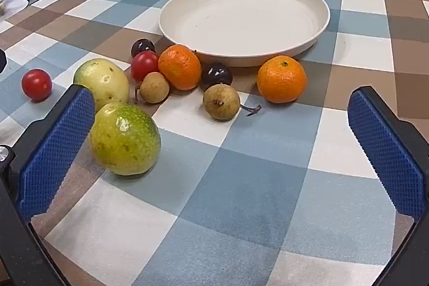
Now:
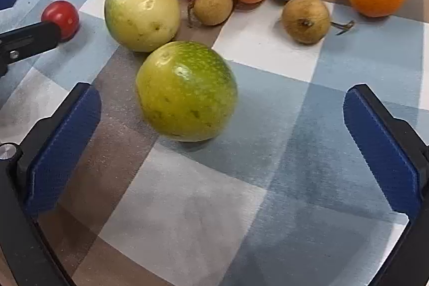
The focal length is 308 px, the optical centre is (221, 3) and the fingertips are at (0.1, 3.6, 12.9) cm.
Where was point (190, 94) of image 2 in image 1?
[124, 134]
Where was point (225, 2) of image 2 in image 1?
[162, 86]
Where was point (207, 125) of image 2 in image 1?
[134, 159]
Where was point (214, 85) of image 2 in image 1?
[141, 131]
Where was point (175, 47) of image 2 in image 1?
[119, 104]
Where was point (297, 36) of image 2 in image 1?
[213, 113]
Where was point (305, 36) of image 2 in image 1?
[218, 113]
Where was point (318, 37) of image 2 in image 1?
[229, 115]
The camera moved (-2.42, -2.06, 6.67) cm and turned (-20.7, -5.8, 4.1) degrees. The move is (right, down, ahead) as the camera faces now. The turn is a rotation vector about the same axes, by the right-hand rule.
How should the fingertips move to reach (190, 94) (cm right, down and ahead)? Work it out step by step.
Match in image 1: (124, 134)
Lens distortion: too large to triangulate
Depth ≈ 12.6 cm
Right of the camera ≈ -1.3 cm
Down from the camera ≈ 3.9 cm
Offset = (right, down, depth) - fingertips = (-1.3, 3.9, 12.6) - (0.1, 3.6, 12.9) = (-1.4, 0.3, -0.3) cm
If I closed now, would that point be between the fingertips? yes
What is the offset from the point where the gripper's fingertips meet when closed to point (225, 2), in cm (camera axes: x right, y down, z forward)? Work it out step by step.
Match in image 1: (162, 86)
Lens distortion: too large to triangulate
Depth ≈ 20.2 cm
Right of the camera = (x - centre x) * depth / focal length = (225 - 221) * 20.2 / 308 = 0.3 cm
Down from the camera = (y - centre y) * depth / focal length = (2 - 3) * 20.2 / 308 = -0.1 cm
Offset = (right, down, depth) - fingertips = (0.3, -0.1, 20.2) - (0.1, 3.6, 12.9) = (0.2, -3.7, 7.3) cm
If I closed now, would that point be between the fingertips? no
